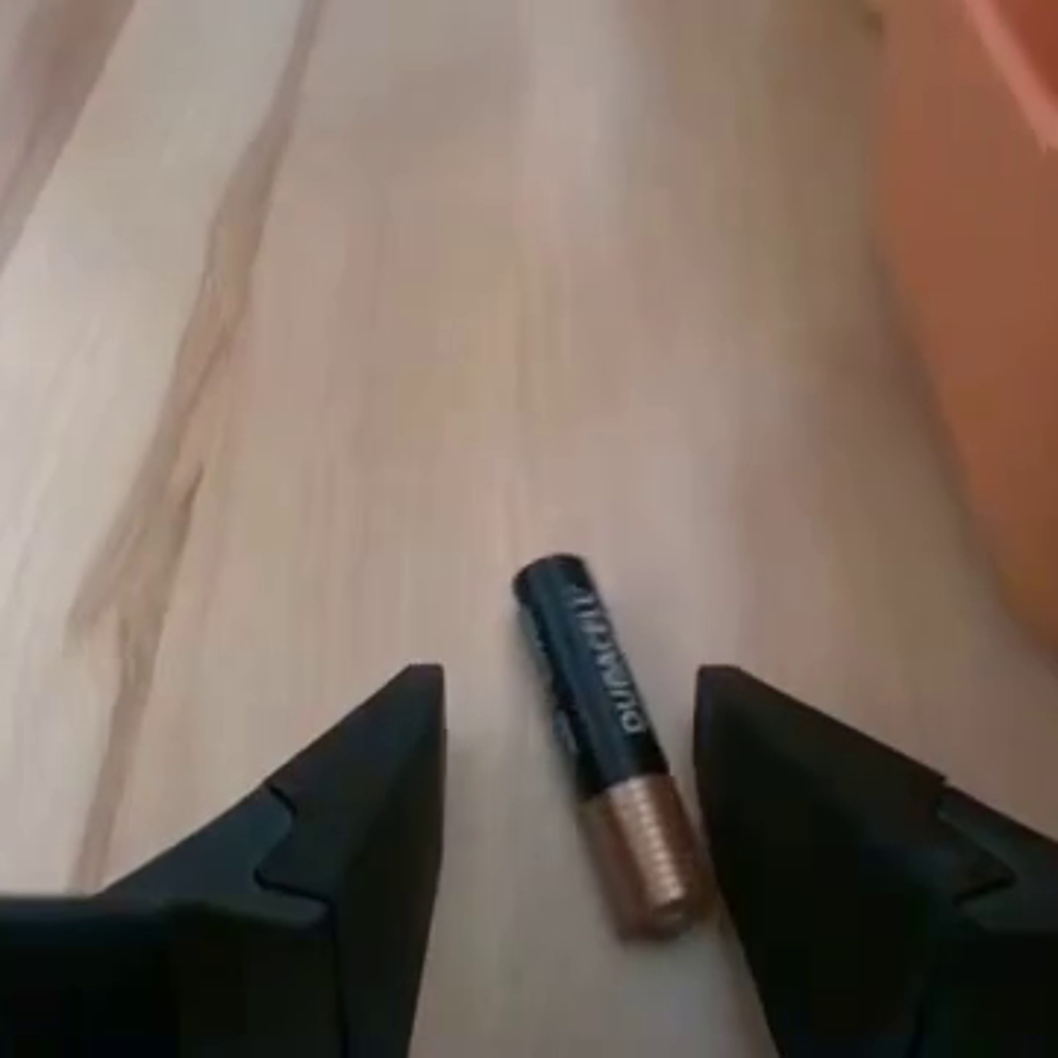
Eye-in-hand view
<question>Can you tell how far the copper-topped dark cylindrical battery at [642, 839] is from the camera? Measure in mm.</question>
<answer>99 millimeters.</answer>
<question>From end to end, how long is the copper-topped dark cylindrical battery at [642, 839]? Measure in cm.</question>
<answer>4.4 centimeters.</answer>
